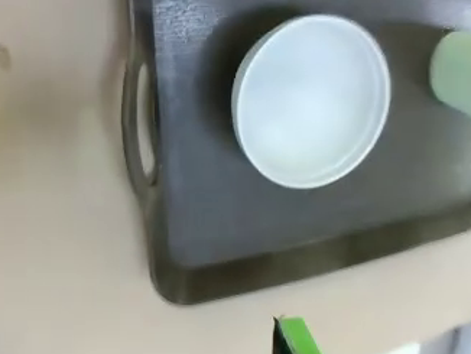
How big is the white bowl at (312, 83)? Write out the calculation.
Real size: about 11.4 cm
Opposite edges: (310, 16), (310, 187)
Apparent size = 187 - 16 = 171 px
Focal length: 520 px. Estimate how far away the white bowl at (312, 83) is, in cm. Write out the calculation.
Depth = focal length * real size / apparent size = 520 * 11.4 / 171 = 34.7 cm
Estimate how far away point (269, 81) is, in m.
0.364
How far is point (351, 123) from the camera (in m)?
0.363
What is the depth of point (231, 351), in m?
0.460
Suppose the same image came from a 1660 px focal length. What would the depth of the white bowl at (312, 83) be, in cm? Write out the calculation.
Depth = focal length * real size / apparent size = 1660 * 11.4 / 171 = 110.7 cm
